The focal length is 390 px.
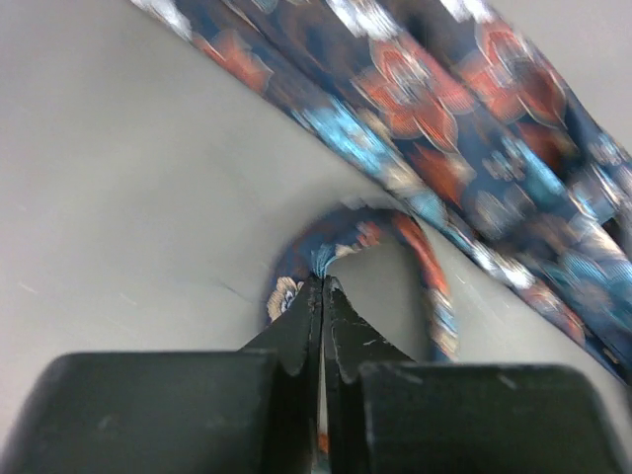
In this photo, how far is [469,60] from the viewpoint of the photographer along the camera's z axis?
11.6 centimetres

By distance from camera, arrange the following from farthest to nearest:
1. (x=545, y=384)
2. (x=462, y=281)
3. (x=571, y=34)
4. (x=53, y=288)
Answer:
(x=53, y=288)
(x=462, y=281)
(x=571, y=34)
(x=545, y=384)

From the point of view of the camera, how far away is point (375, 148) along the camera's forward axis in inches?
5.61

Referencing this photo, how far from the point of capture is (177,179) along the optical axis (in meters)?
0.157

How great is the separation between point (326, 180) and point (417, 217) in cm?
3.8

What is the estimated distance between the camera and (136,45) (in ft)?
0.460

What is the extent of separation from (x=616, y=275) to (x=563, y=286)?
0.018 metres

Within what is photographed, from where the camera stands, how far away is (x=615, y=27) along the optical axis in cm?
12.1

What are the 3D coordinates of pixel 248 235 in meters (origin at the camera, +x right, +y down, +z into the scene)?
(-0.031, -0.001, 0.162)

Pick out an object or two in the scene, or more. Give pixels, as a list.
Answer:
- wider band [444,118]
- tie [296,259]

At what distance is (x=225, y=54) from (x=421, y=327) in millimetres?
134

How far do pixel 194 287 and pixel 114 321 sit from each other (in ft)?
0.160

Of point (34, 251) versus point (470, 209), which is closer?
point (470, 209)

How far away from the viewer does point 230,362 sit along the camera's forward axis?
0.034 meters

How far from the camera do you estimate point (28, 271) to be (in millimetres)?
183

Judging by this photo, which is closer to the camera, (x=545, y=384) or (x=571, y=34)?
(x=545, y=384)

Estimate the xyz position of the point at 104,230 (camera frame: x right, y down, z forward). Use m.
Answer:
(-0.096, -0.003, 0.170)

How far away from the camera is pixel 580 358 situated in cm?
16.5
